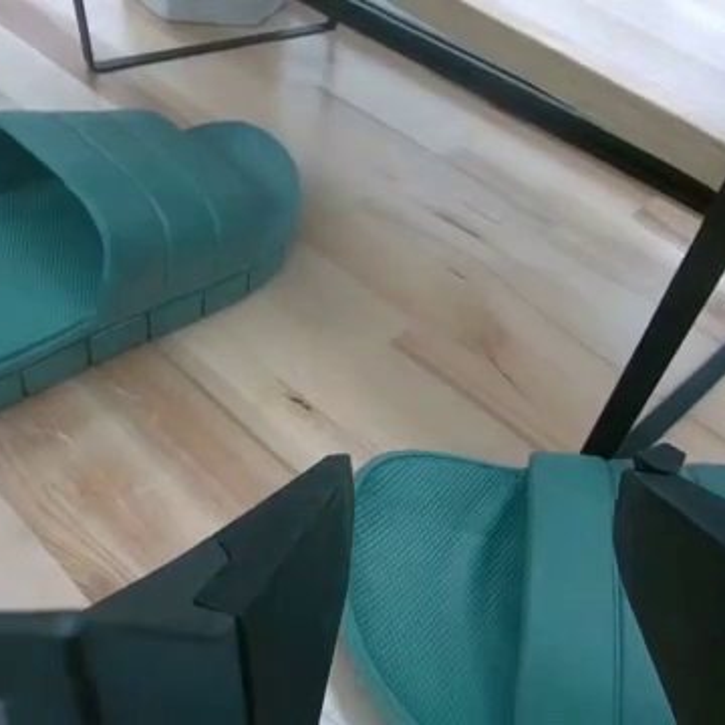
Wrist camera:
Is the teal slide at (121, 230) too far for the gripper's fingertips, given they can travel 75 mm at most? Reply YES or NO. Answer: YES
Which sideways move, left or right, gets the gripper away from the wide strap at (117, 154)? Answer: right
Would going 100 mm forward take the gripper's fingertips beyond the wide strap at (117, 154)? Reply YES or NO. Answer: NO
